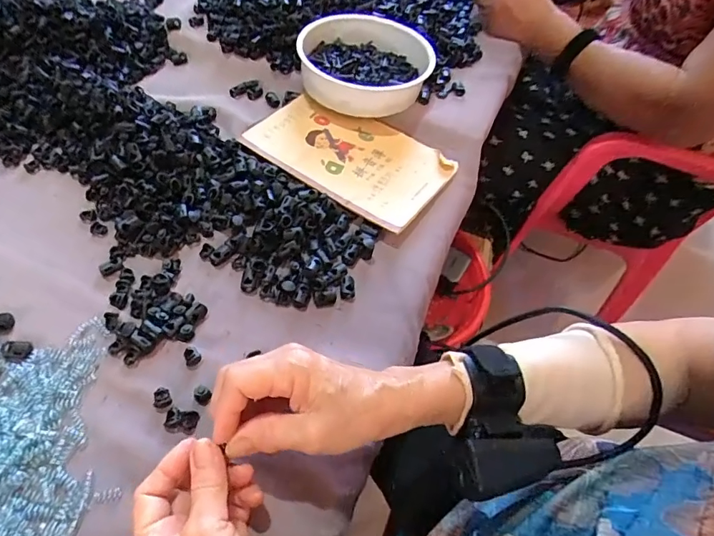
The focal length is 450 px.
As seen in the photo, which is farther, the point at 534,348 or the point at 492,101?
the point at 492,101

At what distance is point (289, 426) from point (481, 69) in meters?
0.586

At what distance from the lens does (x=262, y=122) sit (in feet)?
1.702

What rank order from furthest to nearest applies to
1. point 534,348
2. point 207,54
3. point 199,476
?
1. point 207,54
2. point 534,348
3. point 199,476

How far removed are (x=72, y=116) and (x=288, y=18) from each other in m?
0.306

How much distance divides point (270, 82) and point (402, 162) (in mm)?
207

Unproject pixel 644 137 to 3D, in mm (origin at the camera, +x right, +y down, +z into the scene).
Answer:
(381, -177, 668)

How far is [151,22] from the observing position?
578 mm

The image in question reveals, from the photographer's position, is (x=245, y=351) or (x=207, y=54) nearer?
(x=245, y=351)

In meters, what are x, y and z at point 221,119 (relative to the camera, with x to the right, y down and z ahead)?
(-0.161, -0.175, 0.516)

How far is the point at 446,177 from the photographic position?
1.704ft

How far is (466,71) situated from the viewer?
0.651 meters

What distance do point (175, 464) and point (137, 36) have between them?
1.797 ft

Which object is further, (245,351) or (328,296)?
(328,296)

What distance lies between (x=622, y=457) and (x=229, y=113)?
0.490 meters

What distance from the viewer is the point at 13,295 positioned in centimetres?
34.8

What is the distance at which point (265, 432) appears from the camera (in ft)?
0.888

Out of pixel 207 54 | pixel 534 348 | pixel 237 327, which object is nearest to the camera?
pixel 534 348

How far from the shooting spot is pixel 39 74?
46.9cm

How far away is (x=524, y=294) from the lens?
153.1 centimetres

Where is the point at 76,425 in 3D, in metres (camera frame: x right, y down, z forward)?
(-0.201, 0.112, 0.300)

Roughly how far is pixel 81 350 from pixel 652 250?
0.904 metres

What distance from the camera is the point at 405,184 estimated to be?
499 millimetres
